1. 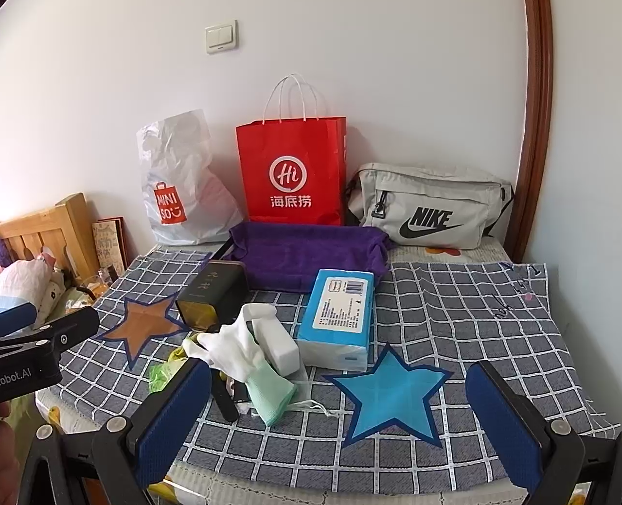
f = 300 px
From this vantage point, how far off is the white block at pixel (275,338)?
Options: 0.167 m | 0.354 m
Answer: 0.354 m
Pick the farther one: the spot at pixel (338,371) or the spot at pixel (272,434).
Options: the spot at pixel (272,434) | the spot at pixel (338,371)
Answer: the spot at pixel (338,371)
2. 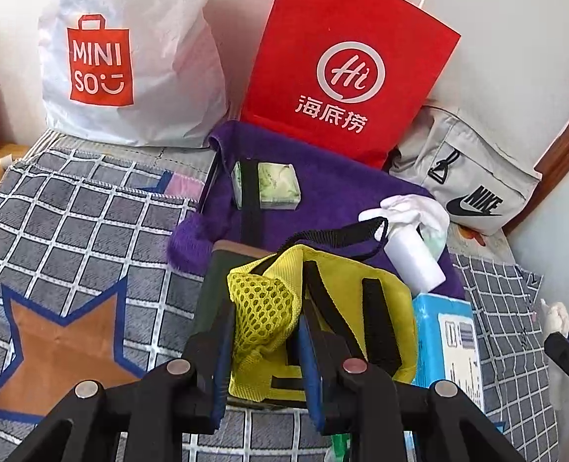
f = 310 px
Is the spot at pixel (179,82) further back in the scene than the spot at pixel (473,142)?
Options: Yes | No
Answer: No
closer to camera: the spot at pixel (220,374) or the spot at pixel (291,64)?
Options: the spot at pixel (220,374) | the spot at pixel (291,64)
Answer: the spot at pixel (220,374)
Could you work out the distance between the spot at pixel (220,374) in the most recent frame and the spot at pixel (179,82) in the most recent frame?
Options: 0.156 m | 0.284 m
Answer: 0.284 m
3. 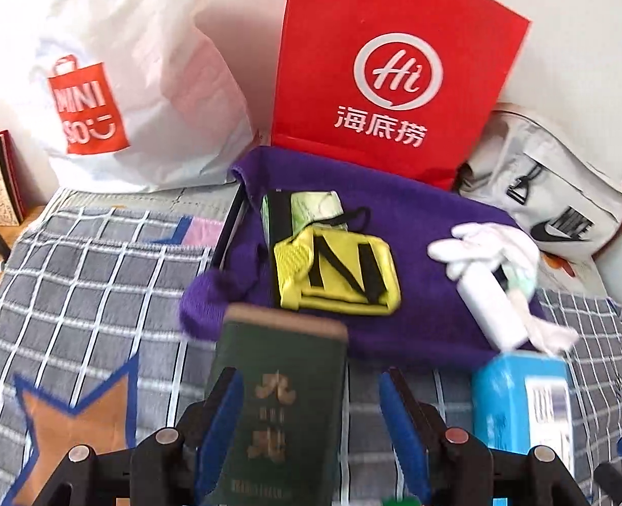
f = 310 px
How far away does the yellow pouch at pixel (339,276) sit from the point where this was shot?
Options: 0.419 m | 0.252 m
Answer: 0.252 m
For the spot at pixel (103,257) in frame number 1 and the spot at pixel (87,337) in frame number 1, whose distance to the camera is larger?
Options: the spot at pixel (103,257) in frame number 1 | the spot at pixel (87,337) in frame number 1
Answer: the spot at pixel (103,257) in frame number 1
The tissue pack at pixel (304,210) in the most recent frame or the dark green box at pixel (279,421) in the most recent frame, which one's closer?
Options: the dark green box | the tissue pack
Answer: the dark green box
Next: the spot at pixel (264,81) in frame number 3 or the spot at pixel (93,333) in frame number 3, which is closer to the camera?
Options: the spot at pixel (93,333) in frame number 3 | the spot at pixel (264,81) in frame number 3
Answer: the spot at pixel (93,333) in frame number 3
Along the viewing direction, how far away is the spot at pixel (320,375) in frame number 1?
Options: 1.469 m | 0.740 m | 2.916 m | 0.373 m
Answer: 0.373 m
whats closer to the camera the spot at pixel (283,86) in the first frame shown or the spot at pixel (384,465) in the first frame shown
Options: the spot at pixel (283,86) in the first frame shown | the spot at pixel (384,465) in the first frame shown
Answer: the spot at pixel (384,465) in the first frame shown
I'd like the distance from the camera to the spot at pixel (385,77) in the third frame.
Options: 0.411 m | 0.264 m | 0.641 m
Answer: 0.264 m
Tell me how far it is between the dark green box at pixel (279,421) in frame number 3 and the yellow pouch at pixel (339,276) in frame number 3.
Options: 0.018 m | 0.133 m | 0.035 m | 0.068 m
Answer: 0.133 m
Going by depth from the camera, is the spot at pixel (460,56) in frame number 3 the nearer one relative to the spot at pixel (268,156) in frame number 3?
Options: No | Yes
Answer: Yes
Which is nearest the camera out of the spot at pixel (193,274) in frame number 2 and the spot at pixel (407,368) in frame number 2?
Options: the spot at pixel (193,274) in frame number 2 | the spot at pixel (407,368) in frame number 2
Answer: the spot at pixel (407,368) in frame number 2
